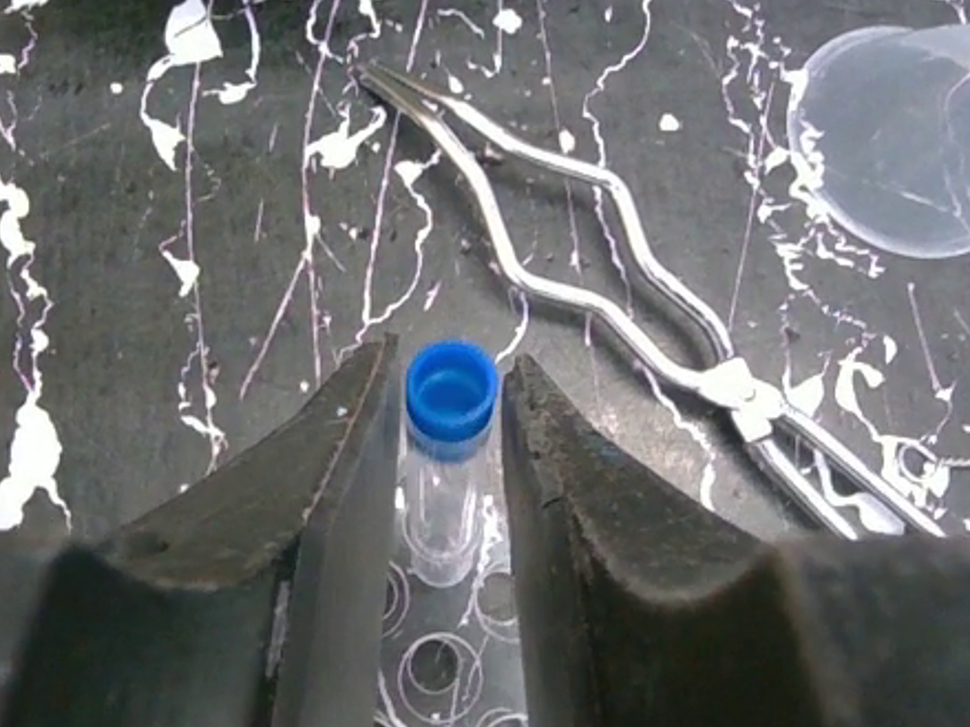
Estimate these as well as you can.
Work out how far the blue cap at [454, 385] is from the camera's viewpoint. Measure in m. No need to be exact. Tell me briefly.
The distance from the camera to the blue cap at [454, 385] is 0.13 meters.
